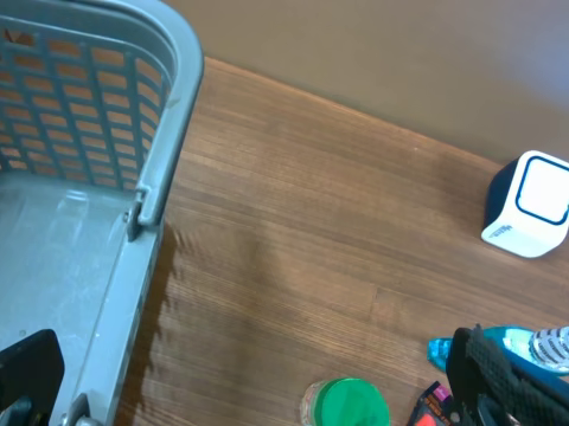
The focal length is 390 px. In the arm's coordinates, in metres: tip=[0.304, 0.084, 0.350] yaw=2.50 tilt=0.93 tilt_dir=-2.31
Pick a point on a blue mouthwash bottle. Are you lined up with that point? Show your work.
Blue mouthwash bottle: pixel (557, 348)
Where the gripper would land if it went straight down: (211, 393)
Error right in the image: about 0.283 m
Error up in the image: about 0.032 m
Image right, in the arm's axes = (cos(yaw), sin(yaw)) = (cos(2.50), sin(2.50)) = (-0.801, 0.598)
Image up, in the arm's axes = (-sin(yaw), cos(yaw)) = (-0.598, -0.801)
Move = error right * image right + error up * image up = 0.283 * (-0.801, 0.598) + 0.032 * (-0.598, -0.801) = (-0.246, 0.144) m
New position = tip + move = (0.304, 0.084) + (-0.246, 0.144) = (0.058, 0.228) m
Distance to move = sqrt((-0.246)^2 + 0.144^2) = 0.285 m
Lined up (within 0.02 m)? 0.285 >= 0.02, so no
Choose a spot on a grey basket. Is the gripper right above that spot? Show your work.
Grey basket: pixel (38, 89)
Where the gripper would land if it went straight down: (211, 393)
Error right in the image: about -0.172 m
Error up in the image: about 0.236 m
Image right, in the arm's axes = (cos(yaw), sin(yaw)) = (cos(2.50), sin(2.50)) = (-0.801, 0.598)
Image up, in the arm's axes = (-sin(yaw), cos(yaw)) = (-0.598, -0.801)
Move = error right * image right + error up * image up = -0.172 * (-0.801, 0.598) + 0.236 * (-0.598, -0.801) = (-0.003, -0.292) m
New position = tip + move = (0.304, 0.084) + (-0.003, -0.292) = (0.301, -0.208) m
Distance to move = sqrt((-0.003)^2 + (-0.292)^2) = 0.292 m
Lined up (within 0.02 m)? 0.292 >= 0.02, so no
